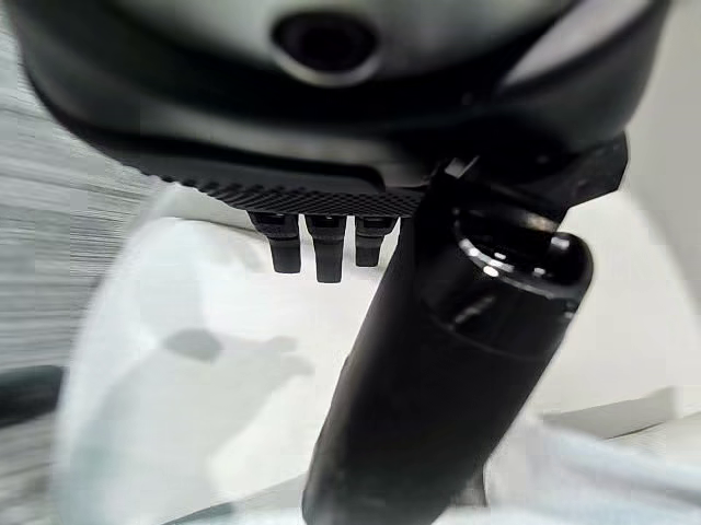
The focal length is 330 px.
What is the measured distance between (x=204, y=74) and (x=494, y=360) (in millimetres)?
77

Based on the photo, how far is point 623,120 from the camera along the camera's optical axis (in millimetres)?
61

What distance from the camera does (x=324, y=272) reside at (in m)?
0.18

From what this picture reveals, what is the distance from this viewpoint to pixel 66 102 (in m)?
0.05

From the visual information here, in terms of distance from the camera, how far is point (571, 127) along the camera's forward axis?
5.8 centimetres

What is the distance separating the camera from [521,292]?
2.65 inches

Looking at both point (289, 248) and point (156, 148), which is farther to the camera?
point (289, 248)

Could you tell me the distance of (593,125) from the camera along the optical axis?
5.8cm

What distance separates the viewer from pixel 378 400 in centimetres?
9.1

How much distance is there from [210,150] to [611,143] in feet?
0.25

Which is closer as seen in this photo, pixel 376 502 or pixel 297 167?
pixel 297 167

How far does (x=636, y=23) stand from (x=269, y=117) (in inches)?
2.19

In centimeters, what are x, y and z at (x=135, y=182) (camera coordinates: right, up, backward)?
(-41.8, 16.9, -60.2)

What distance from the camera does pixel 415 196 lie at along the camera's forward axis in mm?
75

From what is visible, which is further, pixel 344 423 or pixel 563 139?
pixel 344 423

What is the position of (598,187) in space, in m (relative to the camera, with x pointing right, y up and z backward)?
(0.050, 0.019, -0.071)

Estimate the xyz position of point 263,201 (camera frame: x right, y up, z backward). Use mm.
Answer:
(-26, 18, -83)

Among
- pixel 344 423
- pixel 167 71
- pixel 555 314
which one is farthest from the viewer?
pixel 344 423

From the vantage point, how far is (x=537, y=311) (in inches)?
2.73

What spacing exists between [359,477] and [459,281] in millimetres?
69

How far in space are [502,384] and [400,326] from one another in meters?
0.03

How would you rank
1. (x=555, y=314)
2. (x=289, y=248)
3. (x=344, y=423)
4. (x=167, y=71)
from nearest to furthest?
1. (x=167, y=71)
2. (x=555, y=314)
3. (x=344, y=423)
4. (x=289, y=248)
